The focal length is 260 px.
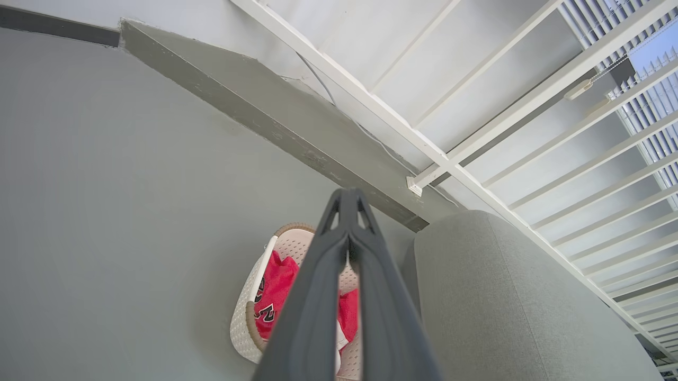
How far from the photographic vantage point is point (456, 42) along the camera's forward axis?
0.883m

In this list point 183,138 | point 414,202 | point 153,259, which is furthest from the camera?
point 414,202

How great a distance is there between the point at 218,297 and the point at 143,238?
164 millimetres

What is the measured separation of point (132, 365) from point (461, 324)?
556 mm

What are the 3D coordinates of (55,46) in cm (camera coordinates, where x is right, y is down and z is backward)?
(-61.1, -29.3, -51.8)

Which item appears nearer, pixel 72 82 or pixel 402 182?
pixel 72 82

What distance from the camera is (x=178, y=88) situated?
669 millimetres

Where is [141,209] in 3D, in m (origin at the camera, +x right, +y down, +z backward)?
(-0.356, 0.051, -0.458)

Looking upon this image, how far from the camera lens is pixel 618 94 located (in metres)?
0.762

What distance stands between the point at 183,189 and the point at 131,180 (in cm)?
8.9

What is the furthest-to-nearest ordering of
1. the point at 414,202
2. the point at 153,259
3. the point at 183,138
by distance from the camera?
the point at 414,202 → the point at 183,138 → the point at 153,259

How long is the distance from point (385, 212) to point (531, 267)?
0.457m

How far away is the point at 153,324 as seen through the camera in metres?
0.379

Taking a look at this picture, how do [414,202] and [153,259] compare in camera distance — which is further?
[414,202]

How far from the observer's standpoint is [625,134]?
2.856ft

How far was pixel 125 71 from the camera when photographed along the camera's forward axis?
59.8 cm

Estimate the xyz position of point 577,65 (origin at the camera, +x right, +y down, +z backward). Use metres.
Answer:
(0.667, -0.326, -0.692)

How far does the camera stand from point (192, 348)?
39.1 centimetres

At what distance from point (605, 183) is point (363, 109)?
101.5 centimetres

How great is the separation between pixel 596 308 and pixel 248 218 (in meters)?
0.848

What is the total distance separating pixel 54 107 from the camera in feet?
1.488

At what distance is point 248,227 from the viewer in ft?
1.875

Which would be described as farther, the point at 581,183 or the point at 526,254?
the point at 581,183
